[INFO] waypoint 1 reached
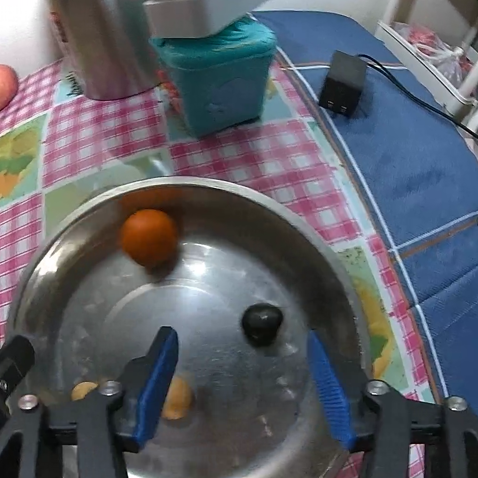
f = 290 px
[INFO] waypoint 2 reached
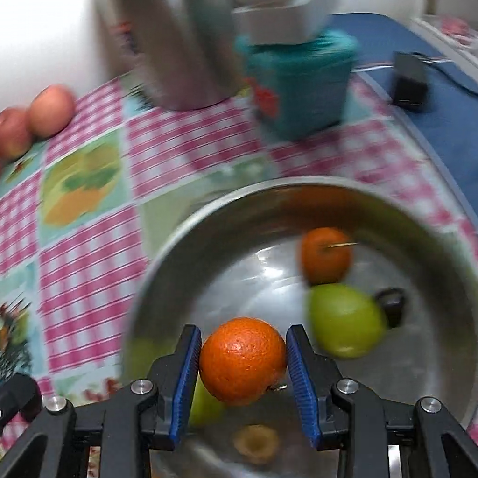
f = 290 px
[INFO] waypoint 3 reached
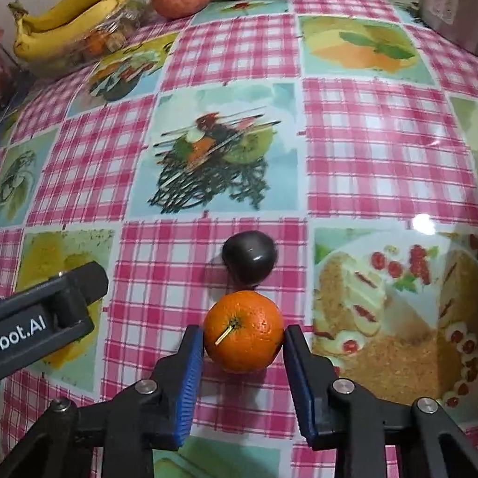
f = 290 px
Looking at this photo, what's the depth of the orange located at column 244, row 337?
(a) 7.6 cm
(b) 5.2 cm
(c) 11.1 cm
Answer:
(c)
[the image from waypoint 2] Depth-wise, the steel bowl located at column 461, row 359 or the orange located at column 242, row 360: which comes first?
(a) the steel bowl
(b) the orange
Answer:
(b)
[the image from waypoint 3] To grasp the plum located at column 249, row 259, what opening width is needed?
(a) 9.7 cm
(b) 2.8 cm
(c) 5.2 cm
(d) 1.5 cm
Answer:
(b)
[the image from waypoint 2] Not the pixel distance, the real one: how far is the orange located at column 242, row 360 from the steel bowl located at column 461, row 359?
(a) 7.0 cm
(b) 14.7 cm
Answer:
(b)
